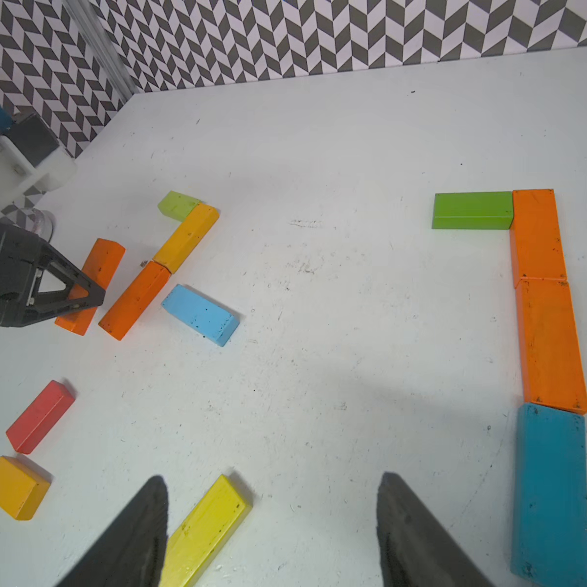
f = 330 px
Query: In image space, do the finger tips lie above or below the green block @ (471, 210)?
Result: below
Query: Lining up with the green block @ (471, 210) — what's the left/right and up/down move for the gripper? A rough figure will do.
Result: right by 182mm / up by 30mm
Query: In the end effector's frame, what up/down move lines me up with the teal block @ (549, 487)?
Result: down by 75mm
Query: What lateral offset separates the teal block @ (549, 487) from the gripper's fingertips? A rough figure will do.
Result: right by 157mm
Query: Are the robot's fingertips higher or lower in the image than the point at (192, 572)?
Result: higher
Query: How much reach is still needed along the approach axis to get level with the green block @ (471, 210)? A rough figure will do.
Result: 225mm
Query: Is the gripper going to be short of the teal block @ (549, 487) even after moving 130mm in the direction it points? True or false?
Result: false
